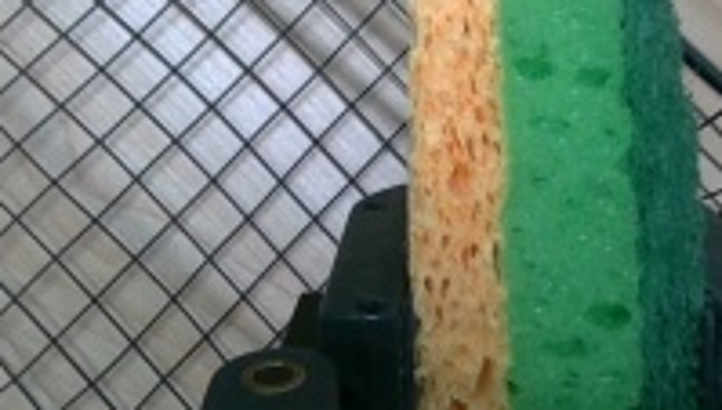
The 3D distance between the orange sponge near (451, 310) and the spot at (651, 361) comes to 19 millimetres.
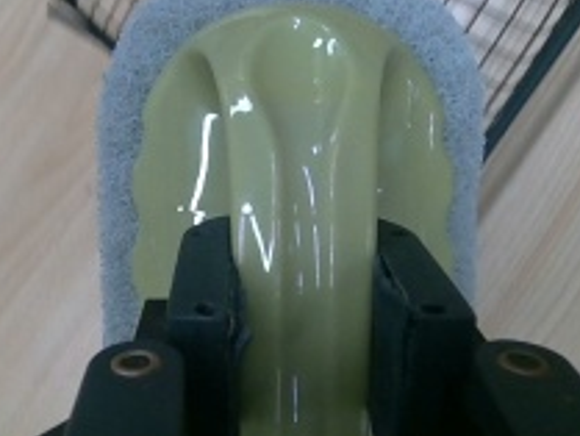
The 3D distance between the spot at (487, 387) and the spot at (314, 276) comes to 28 millimetres.
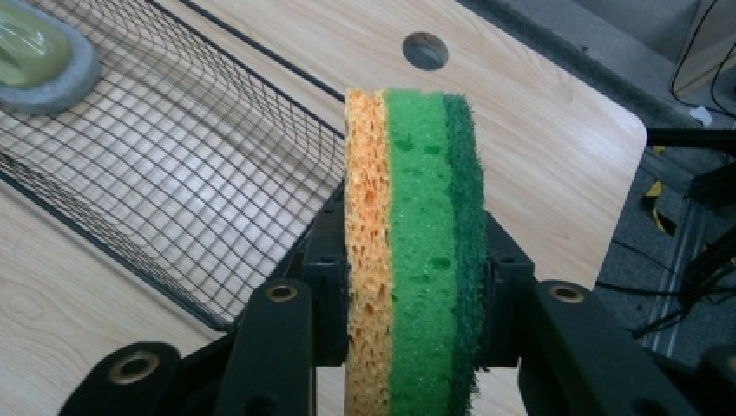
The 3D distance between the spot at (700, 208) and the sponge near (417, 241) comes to 1366 millimetres.
